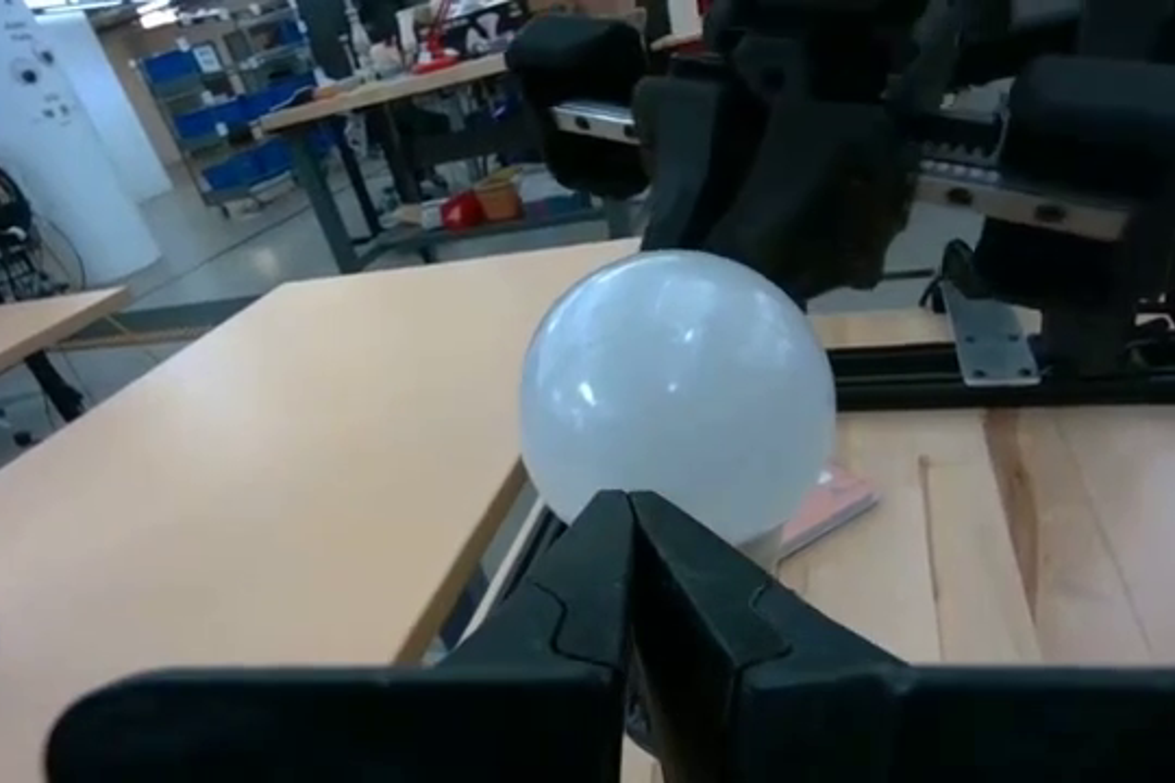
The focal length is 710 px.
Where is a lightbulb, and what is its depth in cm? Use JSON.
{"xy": [675, 405], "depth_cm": 12.1}
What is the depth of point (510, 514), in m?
0.567
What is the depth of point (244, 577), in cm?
56.2
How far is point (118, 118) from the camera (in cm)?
459.8
